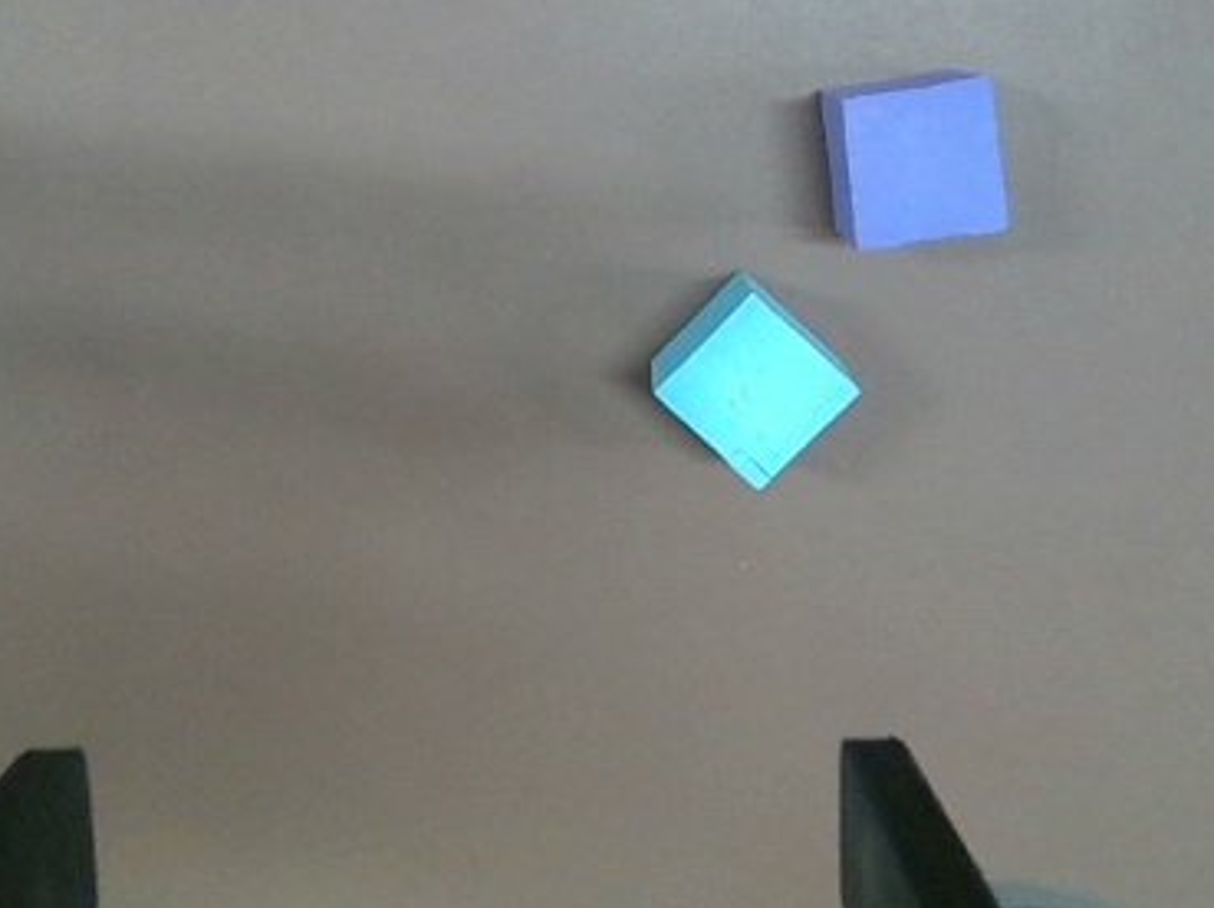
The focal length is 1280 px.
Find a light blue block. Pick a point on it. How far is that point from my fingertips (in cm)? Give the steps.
Where the fingertips would meet: at (470, 758), depth: about 16.4 cm
Light blue block: at (748, 373), depth: about 51.7 cm
Ahead = object depth - fingertip depth = 51.7 - 16.4 = 35.3 cm
Right of the fingertips: about 9.0 cm
Down from the fingertips: about -2.8 cm
Total distance = sqrt(ahead^2 + right^2 + down^2) = sqrt(35.3^2 + 9.0^2 + (-2.8)^2) = 36.5 cm
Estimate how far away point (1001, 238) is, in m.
0.555
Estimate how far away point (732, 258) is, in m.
0.565
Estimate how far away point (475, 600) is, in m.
0.600
